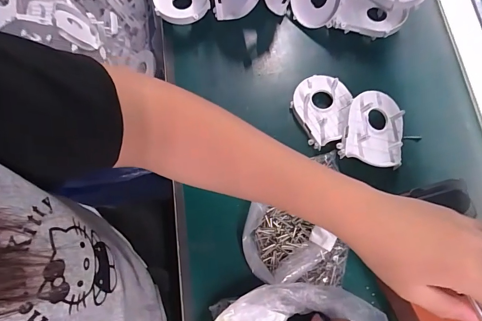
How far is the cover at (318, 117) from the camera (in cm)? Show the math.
Edge pixels: (320, 75), (320, 150)
Physical span ≈ 8.3 cm
Apparent span = 150 − 75 = 75 px
Focal length ≈ 330 px
Distance from the camera = focal length × physical span / apparent span = 330 × 8.3 / 75 = 36.5 cm
